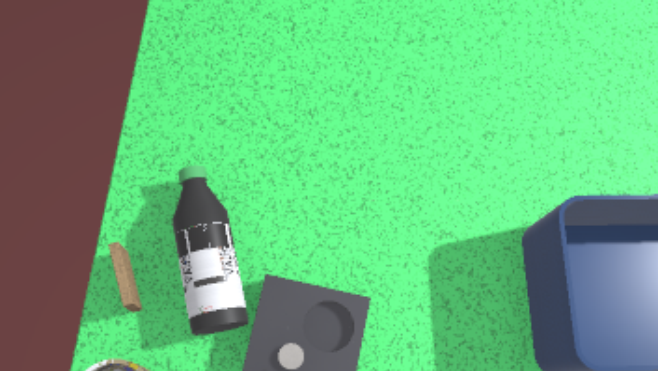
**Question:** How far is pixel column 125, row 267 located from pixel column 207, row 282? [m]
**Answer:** 0.09 meters.

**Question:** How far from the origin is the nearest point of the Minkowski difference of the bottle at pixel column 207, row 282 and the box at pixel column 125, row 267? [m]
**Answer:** 0.05 meters.

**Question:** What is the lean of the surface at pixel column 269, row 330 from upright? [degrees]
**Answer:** 90 degrees.

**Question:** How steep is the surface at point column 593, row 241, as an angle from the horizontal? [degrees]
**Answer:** 0 degrees.

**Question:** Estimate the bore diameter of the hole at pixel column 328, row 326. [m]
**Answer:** 0.05 meters.

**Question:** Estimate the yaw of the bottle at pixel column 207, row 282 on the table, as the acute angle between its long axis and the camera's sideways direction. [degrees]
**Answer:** 77 degrees.

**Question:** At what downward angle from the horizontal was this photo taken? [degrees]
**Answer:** 71 degrees.

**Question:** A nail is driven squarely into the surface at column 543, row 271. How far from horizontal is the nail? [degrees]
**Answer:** 0 degrees.

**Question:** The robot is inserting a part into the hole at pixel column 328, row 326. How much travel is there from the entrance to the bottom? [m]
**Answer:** 0.01 meters.

